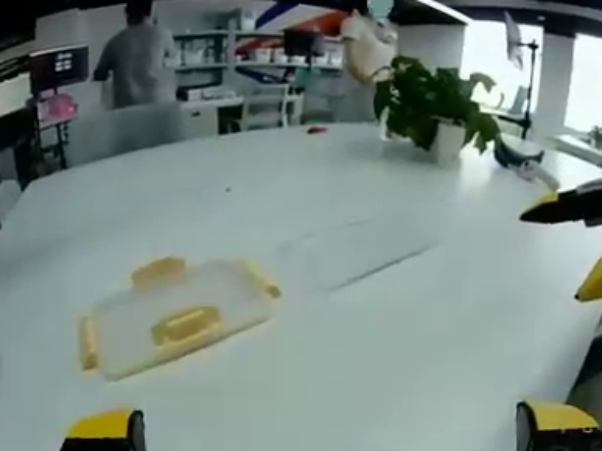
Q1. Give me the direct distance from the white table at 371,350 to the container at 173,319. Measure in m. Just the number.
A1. 0.166

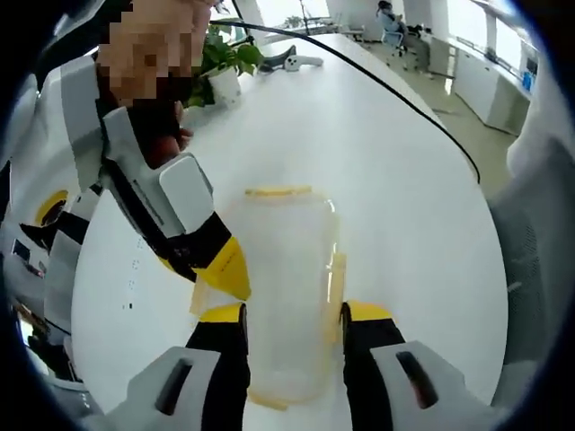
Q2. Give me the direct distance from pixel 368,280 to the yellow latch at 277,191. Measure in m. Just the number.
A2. 0.167

